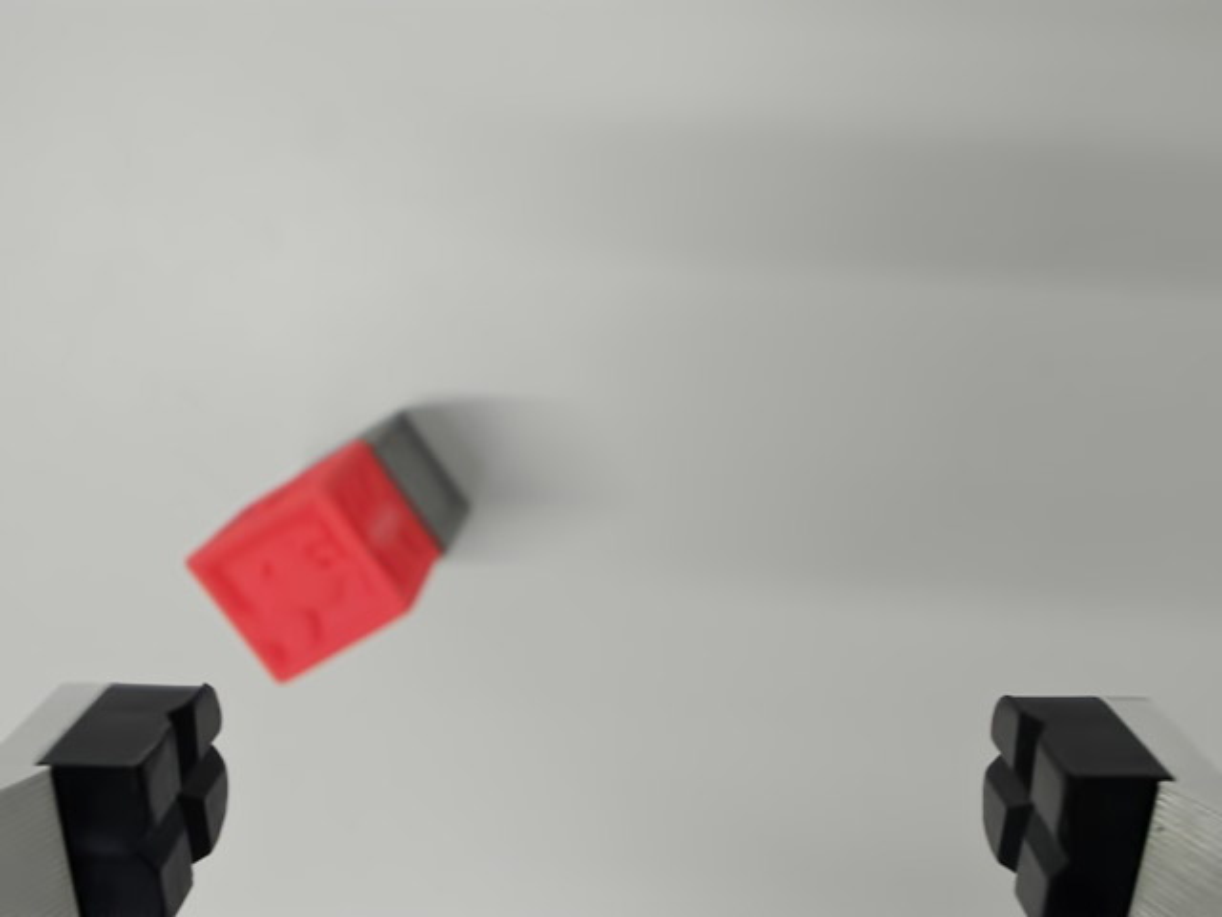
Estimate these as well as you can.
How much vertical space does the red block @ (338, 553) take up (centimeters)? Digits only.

10.5

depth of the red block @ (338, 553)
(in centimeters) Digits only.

32.3

